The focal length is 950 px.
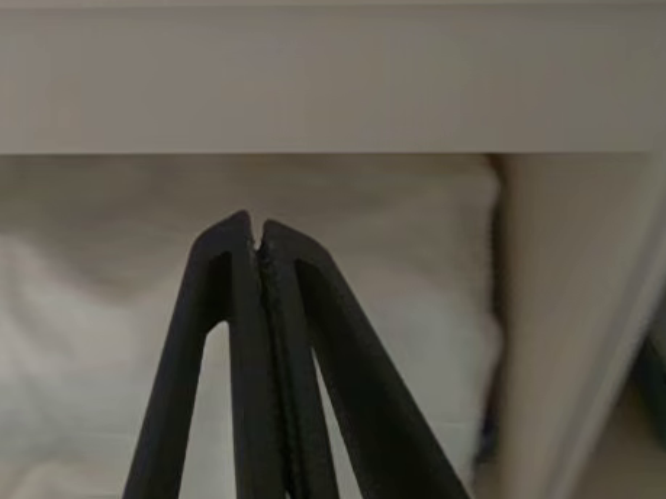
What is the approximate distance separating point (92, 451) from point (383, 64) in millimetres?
447

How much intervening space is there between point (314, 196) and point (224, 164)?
0.269 feet

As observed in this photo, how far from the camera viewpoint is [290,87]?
48.8 centimetres

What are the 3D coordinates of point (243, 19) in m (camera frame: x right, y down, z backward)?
(-0.045, -0.111, -0.459)

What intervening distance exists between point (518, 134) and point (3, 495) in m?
0.52

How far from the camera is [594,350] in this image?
25.76 inches

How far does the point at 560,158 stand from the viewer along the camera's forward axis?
694 mm

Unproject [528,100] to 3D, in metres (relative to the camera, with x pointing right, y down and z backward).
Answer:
(0.097, -0.076, -0.512)

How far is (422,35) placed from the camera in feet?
1.56

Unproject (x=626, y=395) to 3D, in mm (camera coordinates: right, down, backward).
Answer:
(267, 137, -930)

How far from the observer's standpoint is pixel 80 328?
719mm

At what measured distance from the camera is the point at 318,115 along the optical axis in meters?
0.50

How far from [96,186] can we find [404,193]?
25.2 cm

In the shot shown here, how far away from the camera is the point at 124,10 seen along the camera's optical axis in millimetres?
448

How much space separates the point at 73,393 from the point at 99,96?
13.54 inches

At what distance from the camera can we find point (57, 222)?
727 millimetres

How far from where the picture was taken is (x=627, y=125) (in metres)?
0.53
